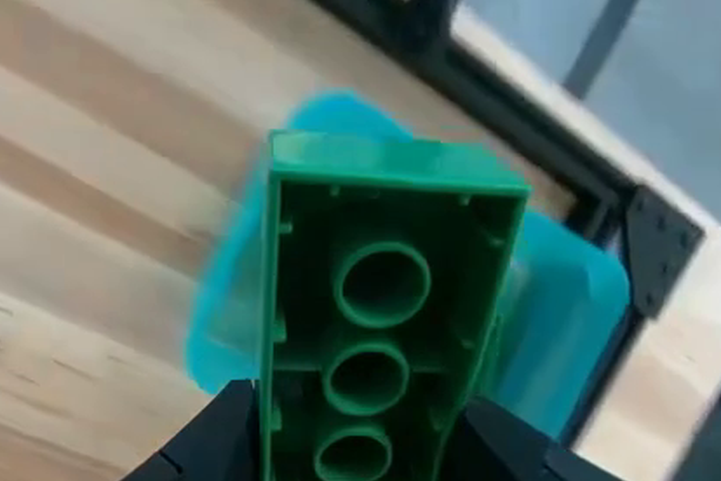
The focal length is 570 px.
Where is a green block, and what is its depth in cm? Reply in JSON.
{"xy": [390, 223], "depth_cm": 7.8}
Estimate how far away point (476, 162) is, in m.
0.078
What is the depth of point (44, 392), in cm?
26.8
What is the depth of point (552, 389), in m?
0.312
